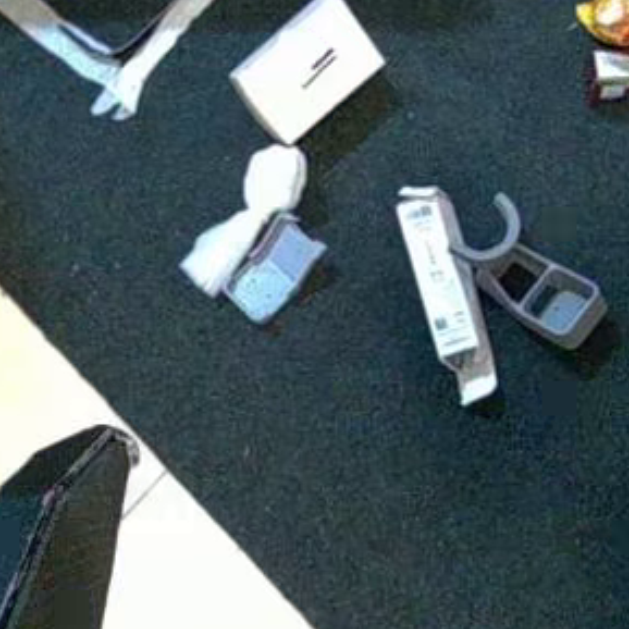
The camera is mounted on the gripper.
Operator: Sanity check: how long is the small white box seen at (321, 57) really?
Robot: ~10.6 centimetres
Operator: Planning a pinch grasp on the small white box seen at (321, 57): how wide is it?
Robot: ~7.3 centimetres
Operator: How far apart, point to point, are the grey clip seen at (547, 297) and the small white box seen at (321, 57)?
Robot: ~25.3 centimetres
